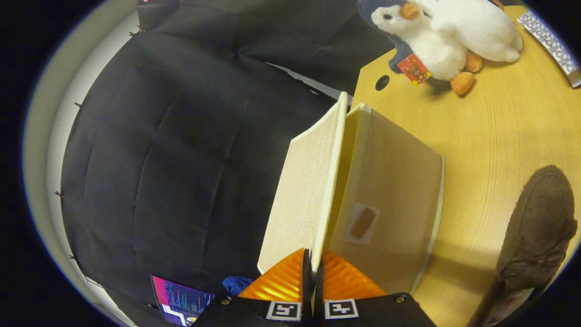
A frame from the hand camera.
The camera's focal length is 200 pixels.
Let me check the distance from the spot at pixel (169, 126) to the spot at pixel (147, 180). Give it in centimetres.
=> 28.3 cm
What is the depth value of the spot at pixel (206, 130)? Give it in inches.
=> 31.0 in
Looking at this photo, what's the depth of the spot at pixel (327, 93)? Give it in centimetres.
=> 100.7 cm
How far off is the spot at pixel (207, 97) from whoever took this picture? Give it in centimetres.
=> 78.1 cm
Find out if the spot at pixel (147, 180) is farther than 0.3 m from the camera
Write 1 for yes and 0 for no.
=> 1
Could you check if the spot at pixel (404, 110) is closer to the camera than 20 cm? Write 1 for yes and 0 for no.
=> 0
